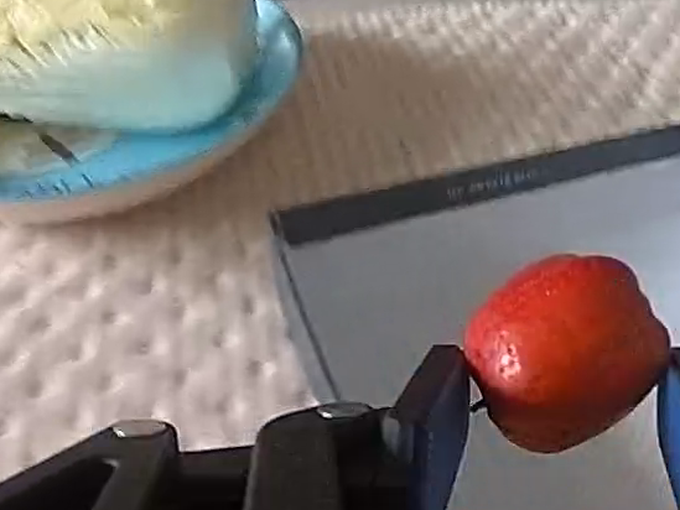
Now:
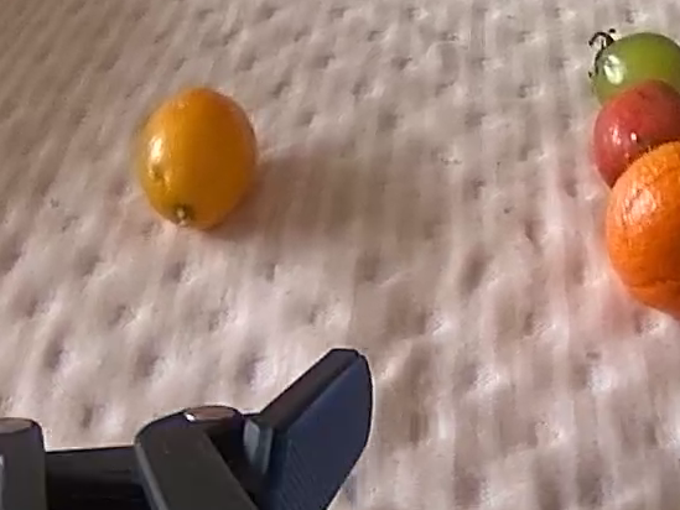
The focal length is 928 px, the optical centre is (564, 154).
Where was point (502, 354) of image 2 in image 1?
out of view
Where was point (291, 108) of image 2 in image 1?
out of view
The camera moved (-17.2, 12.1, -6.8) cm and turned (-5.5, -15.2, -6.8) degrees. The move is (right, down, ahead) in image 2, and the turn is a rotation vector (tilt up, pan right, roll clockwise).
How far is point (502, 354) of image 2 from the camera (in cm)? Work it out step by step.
Same point in image 1: out of view, so can't triangulate
Depth by eye ≈ 20.3 cm
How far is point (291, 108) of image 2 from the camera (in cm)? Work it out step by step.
Same point in image 1: out of view, so can't triangulate
Depth by eye ≈ 26.7 cm
